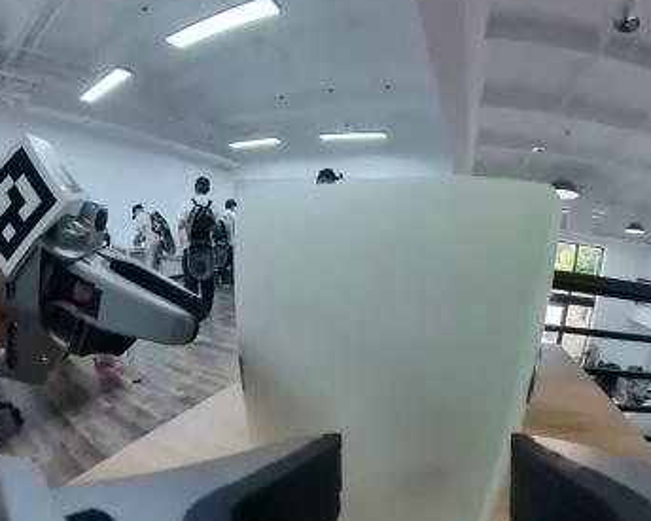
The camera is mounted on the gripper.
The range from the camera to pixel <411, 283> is 0.14m.
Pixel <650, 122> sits 2.48m from the camera.
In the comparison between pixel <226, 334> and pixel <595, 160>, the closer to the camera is pixel <226, 334>.
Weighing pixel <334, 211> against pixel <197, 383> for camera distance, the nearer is pixel <334, 211>.
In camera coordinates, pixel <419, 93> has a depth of 4.44m.
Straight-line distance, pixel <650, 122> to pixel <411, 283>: 5.95m.
